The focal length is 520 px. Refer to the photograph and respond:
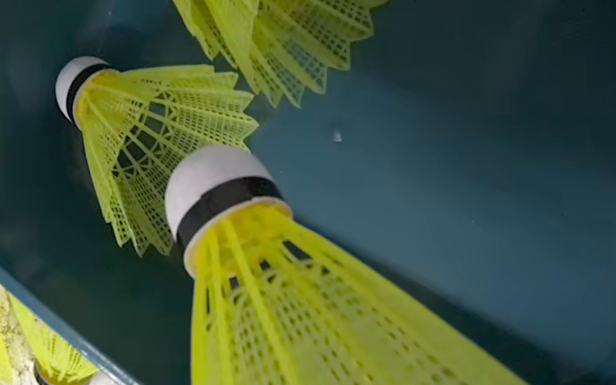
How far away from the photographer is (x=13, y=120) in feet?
0.60

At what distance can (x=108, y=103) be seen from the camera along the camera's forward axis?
0.578 feet

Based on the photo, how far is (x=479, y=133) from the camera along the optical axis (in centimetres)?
17.5

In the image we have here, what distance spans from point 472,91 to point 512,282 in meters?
0.06

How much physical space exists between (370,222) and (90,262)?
0.330 feet

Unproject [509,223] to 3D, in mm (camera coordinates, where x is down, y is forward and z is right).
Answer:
(9, 176, 58)

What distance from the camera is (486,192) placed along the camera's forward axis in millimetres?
177

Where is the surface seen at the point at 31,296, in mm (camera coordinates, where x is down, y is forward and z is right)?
(31, 152, -88)

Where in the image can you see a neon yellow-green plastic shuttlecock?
[307,370]

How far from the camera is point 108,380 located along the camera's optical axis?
0.746ft

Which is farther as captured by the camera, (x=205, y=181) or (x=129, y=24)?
(x=129, y=24)

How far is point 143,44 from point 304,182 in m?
0.09

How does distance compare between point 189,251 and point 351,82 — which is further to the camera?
point 351,82

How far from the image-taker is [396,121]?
0.18 m

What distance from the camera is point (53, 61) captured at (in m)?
0.19

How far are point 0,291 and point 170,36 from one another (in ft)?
0.51

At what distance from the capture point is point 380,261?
18.7cm

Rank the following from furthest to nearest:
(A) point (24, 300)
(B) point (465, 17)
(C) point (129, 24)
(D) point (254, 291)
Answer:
(C) point (129, 24) > (B) point (465, 17) > (A) point (24, 300) > (D) point (254, 291)
